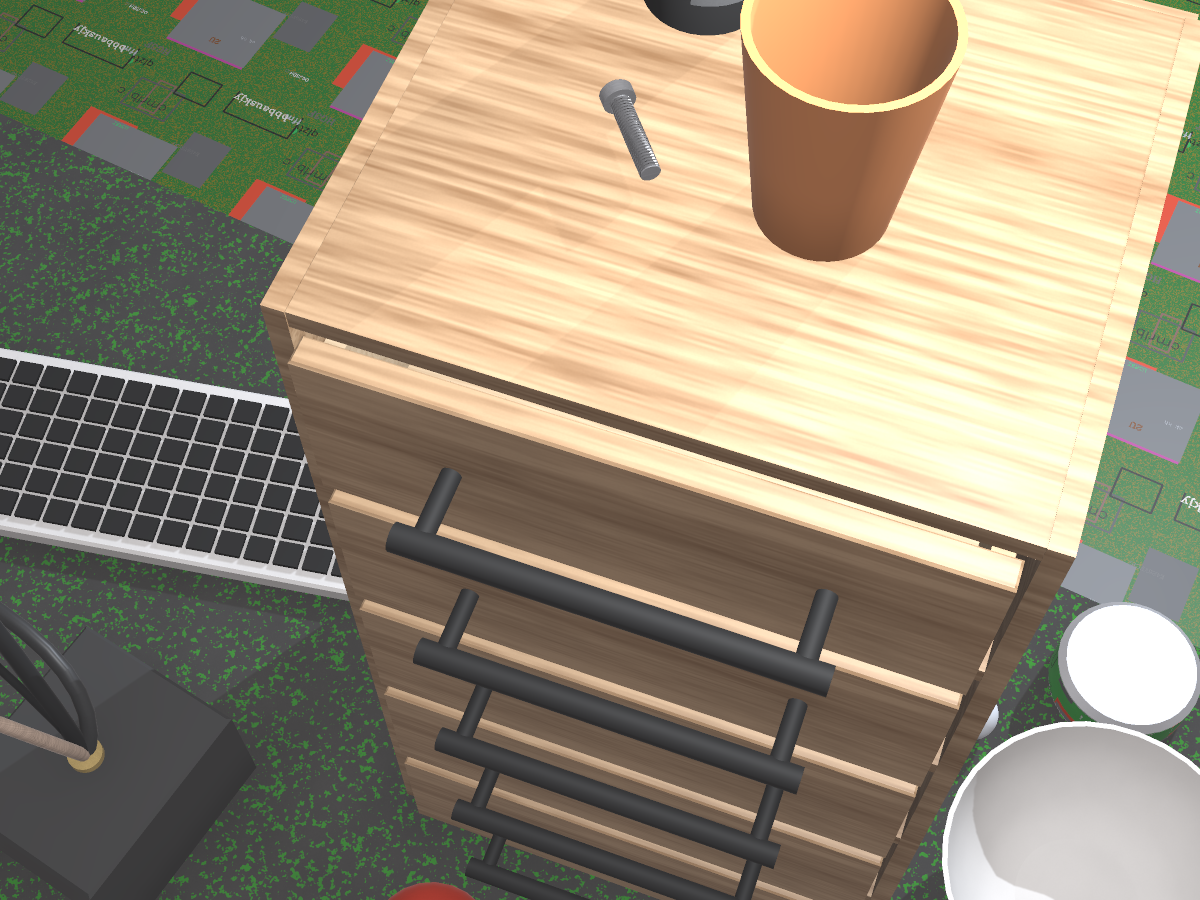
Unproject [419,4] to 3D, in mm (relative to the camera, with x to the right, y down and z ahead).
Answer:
(-246, -607, 2348)

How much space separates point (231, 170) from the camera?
220.6 cm

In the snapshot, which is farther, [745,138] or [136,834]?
[136,834]

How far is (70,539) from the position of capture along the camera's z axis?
1092mm

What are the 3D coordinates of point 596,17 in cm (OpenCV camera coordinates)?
(-0.1, -16.2, 64.5)

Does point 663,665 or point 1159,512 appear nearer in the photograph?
point 663,665

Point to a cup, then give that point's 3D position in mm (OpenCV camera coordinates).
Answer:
(834, 150), at (72, -91, 527)

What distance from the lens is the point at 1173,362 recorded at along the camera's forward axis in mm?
2061

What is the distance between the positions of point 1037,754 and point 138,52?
1725mm

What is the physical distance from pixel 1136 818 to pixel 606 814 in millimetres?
331

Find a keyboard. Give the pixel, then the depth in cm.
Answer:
[160,474], 111.1 cm

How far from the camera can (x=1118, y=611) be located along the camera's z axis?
104.4cm

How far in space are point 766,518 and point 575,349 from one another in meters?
0.08

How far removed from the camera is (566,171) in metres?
0.61

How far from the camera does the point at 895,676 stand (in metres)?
0.63

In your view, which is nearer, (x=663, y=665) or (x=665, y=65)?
(x=665, y=65)

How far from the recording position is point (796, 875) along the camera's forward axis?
2.812ft

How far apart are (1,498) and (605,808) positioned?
0.53 metres

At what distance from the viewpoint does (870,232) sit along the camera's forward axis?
57.8 centimetres
